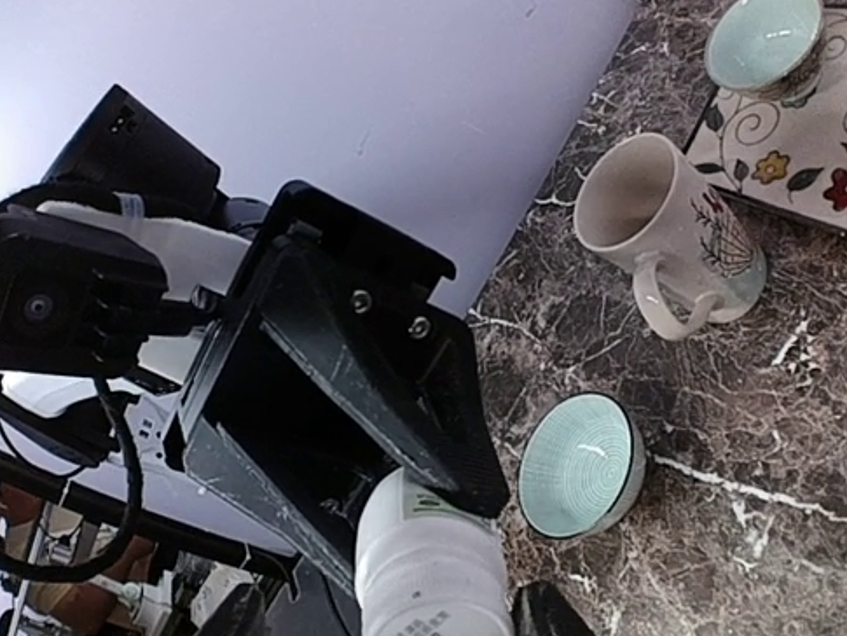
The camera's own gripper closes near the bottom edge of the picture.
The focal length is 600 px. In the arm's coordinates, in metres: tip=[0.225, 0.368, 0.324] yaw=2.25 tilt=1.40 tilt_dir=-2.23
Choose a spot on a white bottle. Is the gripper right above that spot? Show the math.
White bottle: at (416, 621)
Spot straight below the gripper: (393, 611)
Offset right in the picture ≈ 0.003 m
Offset up in the picture ≈ -0.003 m
Picture right, in the arm's axes = (cos(yaw), sin(yaw)) = (cos(2.25), sin(2.25)) = (-0.628, 0.778)
Picture up, in the arm's axes = (-sin(yaw), cos(yaw)) = (-0.778, -0.628)
Move = offset right · picture right + offset up · picture up = 0.003 · (-0.628, 0.778) + (-0.003) · (-0.778, -0.628) = (0.000, 0.004) m
Target = tip + move = (0.225, 0.368) + (0.000, 0.004) = (0.225, 0.372) m
Length of the move = √(0.000² + 0.004²) = 0.004 m
Lined up (within 0.02 m)? 0.004 < 0.02, so yes
